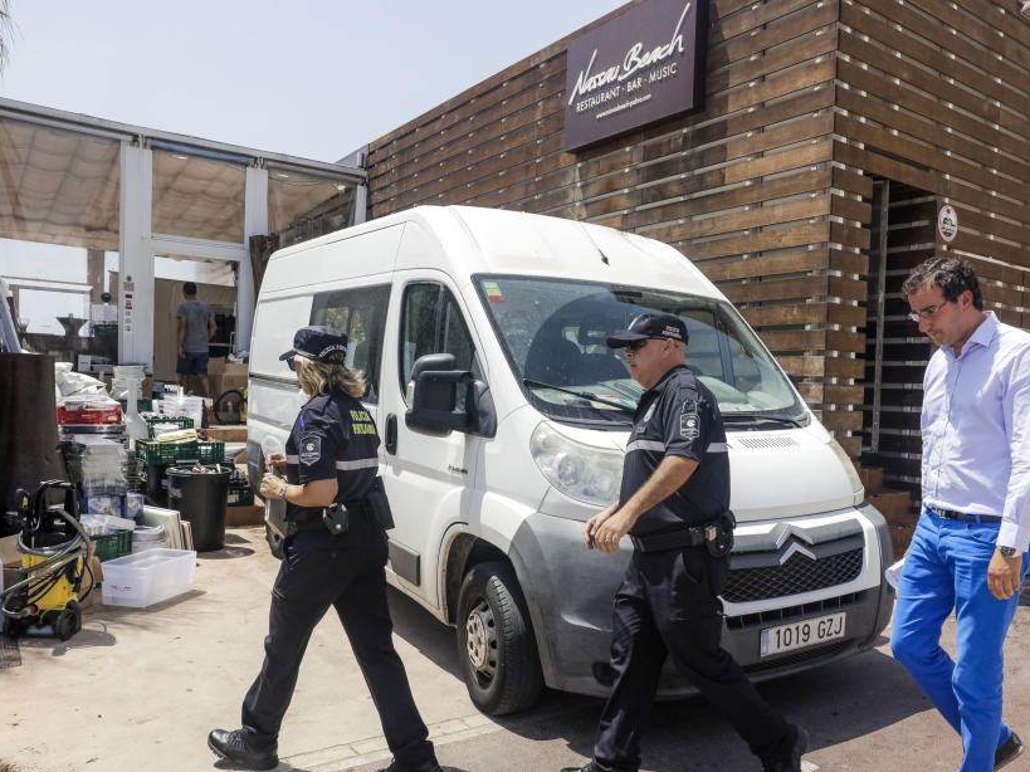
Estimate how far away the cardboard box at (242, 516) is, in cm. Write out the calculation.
Edge pixels: (225, 516), (263, 515)
True span ≈ 35.1 cm
Apparent span = sqrt((263 - 225)^2 + (516 - 515)^2) = 38 px
Focal length ≈ 890 px
Distance = focal length * true span / apparent span = 890 * 35.1 / 38 = 822.1 cm
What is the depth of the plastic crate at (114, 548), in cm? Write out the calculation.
Edge pixels: (95, 549), (132, 539)
True span ≈ 25.7 cm
Apparent span = sqrt((132 - 95)^2 + (549 - 539)^2) = 38 px
Distance = focal length * true span / apparent span = 890 * 25.7 / 38 = 601.9 cm
